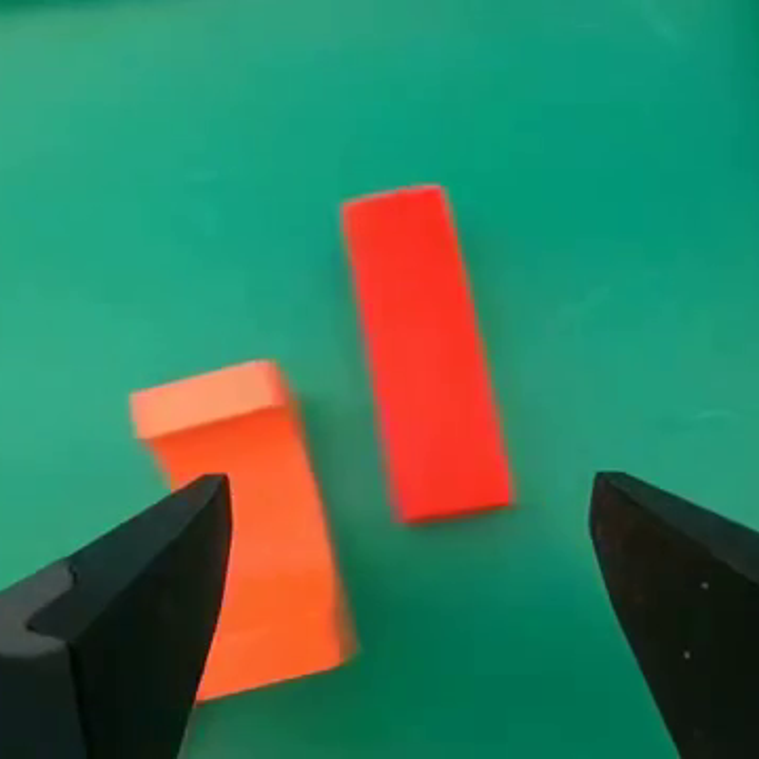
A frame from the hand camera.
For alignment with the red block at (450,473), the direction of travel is right.
